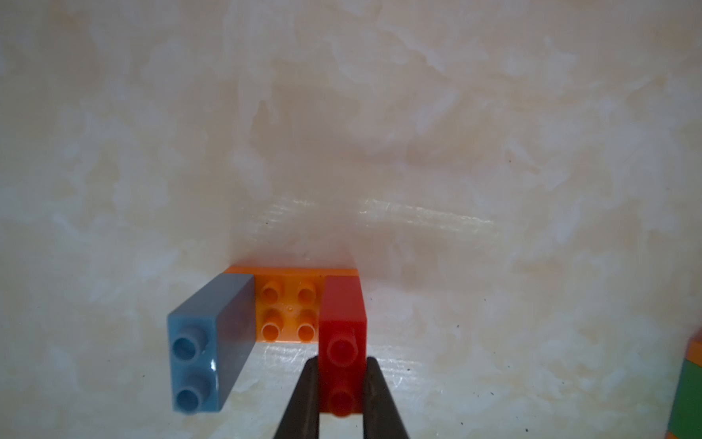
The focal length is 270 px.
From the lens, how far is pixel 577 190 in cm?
12.8

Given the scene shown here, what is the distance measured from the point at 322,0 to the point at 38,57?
128mm

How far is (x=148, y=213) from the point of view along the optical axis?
122 millimetres

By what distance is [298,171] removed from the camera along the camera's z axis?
122mm

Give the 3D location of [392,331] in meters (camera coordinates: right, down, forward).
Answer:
(0.020, 0.052, 0.134)

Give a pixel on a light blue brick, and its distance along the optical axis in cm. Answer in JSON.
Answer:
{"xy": [208, 343], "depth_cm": 8.3}

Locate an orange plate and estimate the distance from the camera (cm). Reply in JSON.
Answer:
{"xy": [287, 310], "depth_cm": 12.2}

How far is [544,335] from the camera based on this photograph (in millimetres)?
137

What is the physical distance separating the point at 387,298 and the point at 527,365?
8.0 cm

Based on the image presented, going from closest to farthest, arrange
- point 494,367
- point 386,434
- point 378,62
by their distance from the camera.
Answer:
1. point 386,434
2. point 378,62
3. point 494,367

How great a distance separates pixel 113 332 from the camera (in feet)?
0.423

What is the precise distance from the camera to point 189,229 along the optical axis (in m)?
0.124

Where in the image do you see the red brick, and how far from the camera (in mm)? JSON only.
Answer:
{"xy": [342, 310], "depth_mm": 88}

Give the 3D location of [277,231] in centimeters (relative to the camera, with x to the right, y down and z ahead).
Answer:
(-3.5, 0.5, 12.5)

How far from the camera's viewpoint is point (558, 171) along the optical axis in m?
0.127

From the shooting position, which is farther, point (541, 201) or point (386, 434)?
point (541, 201)

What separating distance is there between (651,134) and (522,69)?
66 millimetres

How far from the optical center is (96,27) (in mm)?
110

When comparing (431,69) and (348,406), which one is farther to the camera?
(431,69)

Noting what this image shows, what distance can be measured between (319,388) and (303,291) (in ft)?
0.158
